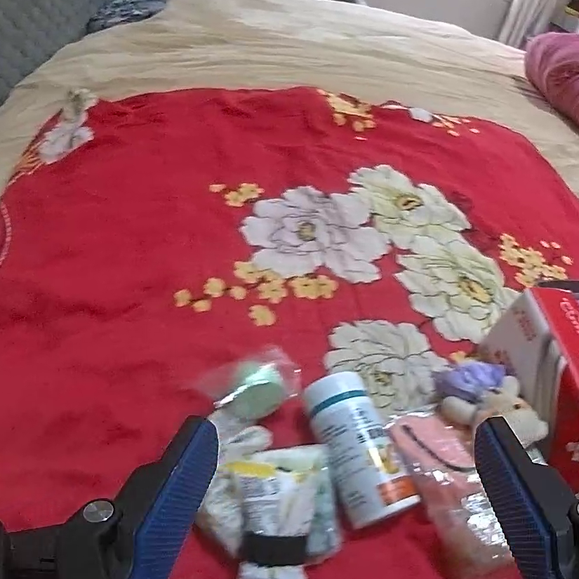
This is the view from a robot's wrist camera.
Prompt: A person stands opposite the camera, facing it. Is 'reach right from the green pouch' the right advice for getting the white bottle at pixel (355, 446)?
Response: no

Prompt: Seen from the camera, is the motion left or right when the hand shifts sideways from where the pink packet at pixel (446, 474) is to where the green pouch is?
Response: left

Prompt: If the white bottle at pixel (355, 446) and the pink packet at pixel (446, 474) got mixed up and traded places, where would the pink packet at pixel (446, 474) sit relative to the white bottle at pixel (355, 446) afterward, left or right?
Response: left

